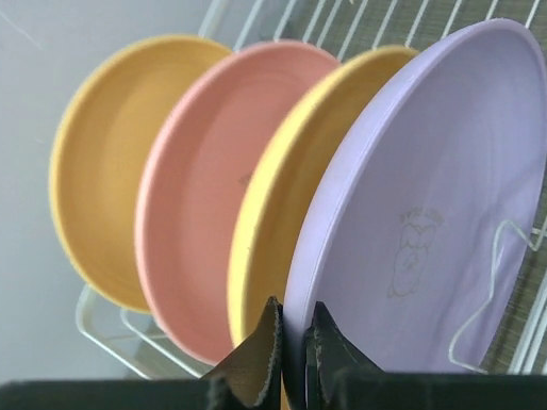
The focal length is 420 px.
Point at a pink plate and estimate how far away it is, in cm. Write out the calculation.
Pixel: (213, 138)
Opposite edges: (162, 327), (268, 43)
Span in the image = √((268 - 162)² + (327 - 43)²) = 303 px
Real span ≈ 15.3 cm
Distance from the camera = focal length · real span / span in the image = 420 · 15.3 / 303 = 21.2 cm
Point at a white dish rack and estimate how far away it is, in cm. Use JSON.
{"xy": [314, 21], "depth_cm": 41.0}
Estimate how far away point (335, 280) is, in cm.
15.2
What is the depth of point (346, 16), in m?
0.395
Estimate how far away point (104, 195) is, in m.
0.269
